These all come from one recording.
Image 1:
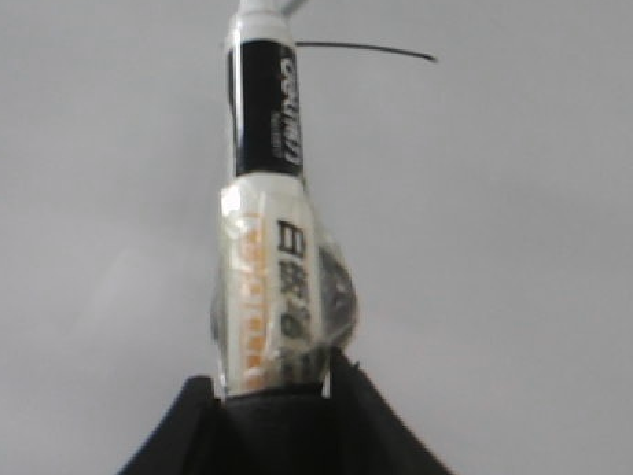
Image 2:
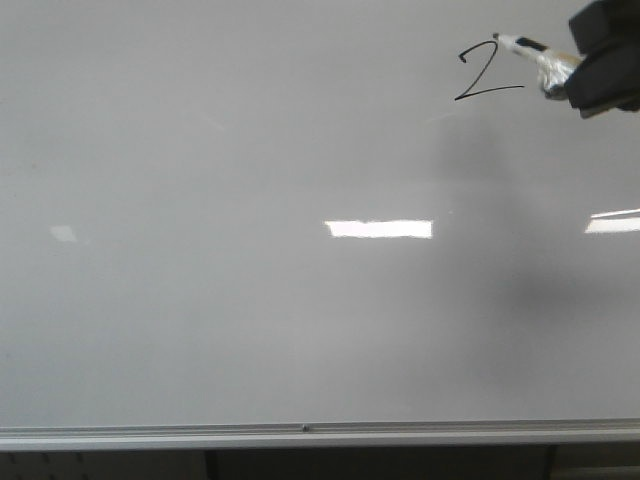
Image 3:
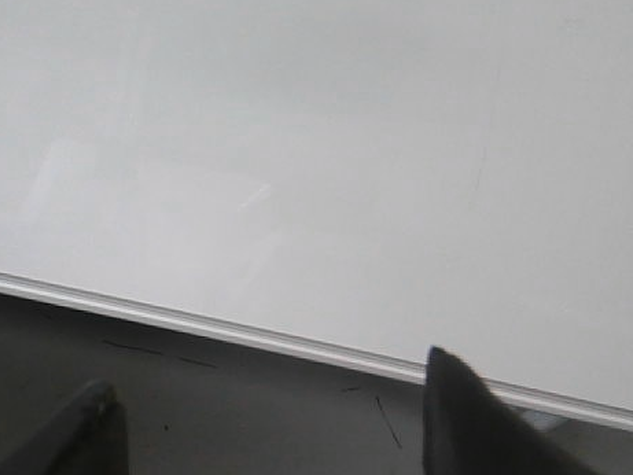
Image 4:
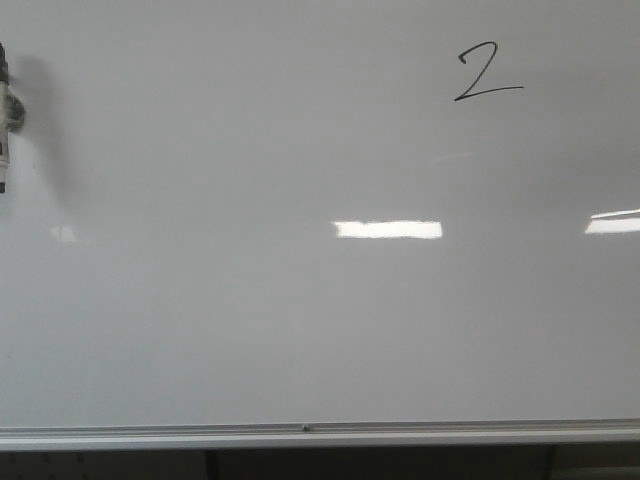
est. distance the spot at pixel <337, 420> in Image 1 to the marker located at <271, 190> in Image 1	1.7 inches.
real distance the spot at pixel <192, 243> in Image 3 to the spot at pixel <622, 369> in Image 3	11.6 inches.
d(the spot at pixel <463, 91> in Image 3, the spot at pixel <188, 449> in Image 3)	35.7 inches.
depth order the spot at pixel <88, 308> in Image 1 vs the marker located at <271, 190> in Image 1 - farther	The spot at pixel <88, 308> in Image 1.
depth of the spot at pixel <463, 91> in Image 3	14.9 inches.
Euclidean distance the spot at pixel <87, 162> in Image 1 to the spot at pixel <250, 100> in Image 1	5.0 inches.
